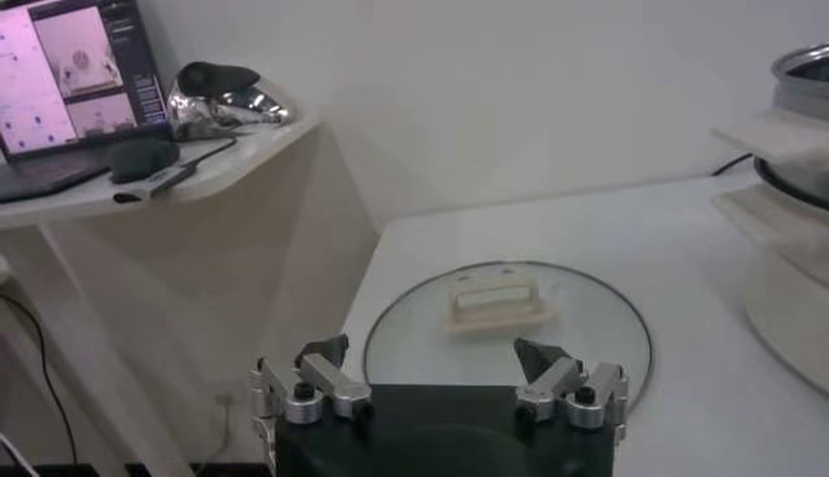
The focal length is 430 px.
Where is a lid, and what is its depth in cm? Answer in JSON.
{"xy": [442, 337], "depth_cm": 45.5}
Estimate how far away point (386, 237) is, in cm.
69.8
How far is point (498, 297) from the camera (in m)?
0.419
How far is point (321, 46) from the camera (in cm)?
65.5
